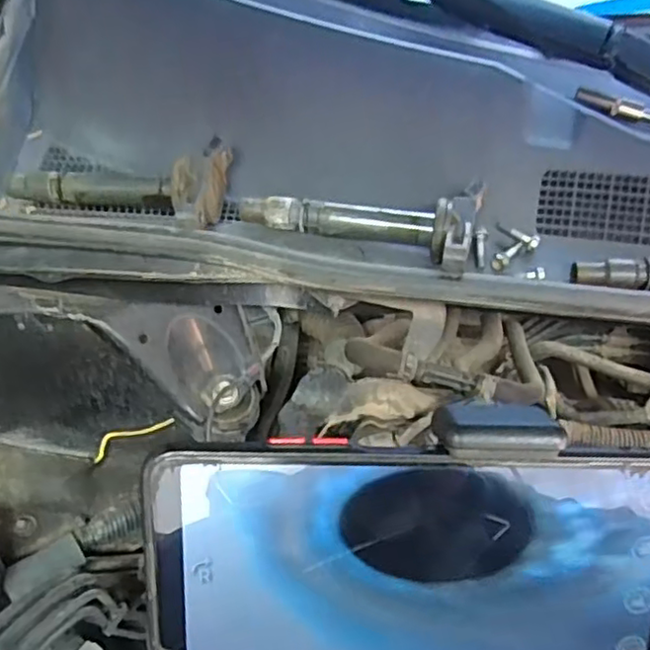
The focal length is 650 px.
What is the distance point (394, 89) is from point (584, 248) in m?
0.181

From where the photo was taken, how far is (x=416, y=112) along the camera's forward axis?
1.625 feet

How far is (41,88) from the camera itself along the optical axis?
22.55 inches

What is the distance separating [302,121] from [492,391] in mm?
246

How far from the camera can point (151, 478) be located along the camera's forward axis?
178mm

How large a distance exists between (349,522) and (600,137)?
398mm

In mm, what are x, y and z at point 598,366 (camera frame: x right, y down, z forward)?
(303, 48, 712)

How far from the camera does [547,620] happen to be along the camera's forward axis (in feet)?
0.614

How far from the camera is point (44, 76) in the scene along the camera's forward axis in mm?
572

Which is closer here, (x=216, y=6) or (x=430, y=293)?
(x=430, y=293)

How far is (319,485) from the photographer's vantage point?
7.11 inches

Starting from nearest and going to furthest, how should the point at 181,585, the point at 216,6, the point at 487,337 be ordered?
the point at 181,585
the point at 216,6
the point at 487,337

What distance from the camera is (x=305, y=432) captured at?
55.3 centimetres

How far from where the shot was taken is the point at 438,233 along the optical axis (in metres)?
0.430

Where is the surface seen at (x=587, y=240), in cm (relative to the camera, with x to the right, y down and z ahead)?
(18.4, -5.8, 46.1)

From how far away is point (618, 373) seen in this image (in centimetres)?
71.4

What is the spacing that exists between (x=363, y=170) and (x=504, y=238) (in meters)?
0.117

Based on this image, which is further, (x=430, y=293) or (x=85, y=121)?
(x=85, y=121)

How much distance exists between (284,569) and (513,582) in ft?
0.222

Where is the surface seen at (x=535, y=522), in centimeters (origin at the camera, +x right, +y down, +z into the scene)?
(6.1, 5.7, 18.2)

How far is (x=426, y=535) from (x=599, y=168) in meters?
0.382

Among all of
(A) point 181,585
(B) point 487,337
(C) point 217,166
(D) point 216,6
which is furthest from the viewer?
(B) point 487,337
